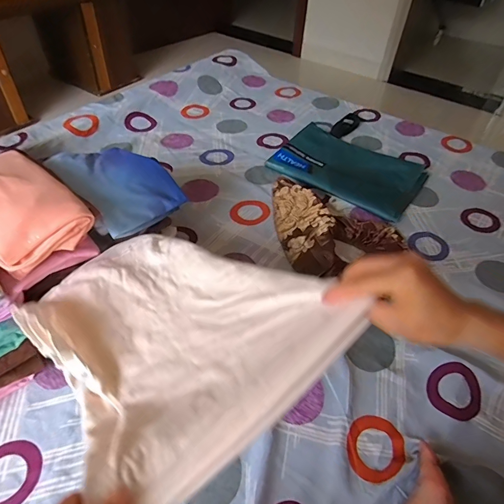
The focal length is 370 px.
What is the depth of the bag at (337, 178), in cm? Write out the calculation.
Edges: (288, 141), (415, 198)
Actual span ≈ 38.1 cm
Apparent span = √((415 − 288)² + (198 − 141)²) = 139 px
Distance = focal length × actual span / apparent span = 370 × 38.1 / 139 = 101.4 cm
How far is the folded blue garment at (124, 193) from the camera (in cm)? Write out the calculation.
Edges: (62, 152), (139, 233)
Actual span ≈ 20.9 cm
Apparent span = √((139 − 62)² + (233 − 152)²) = 112 px
Distance = focal length × actual span / apparent span = 370 × 20.9 / 112 = 69.0 cm
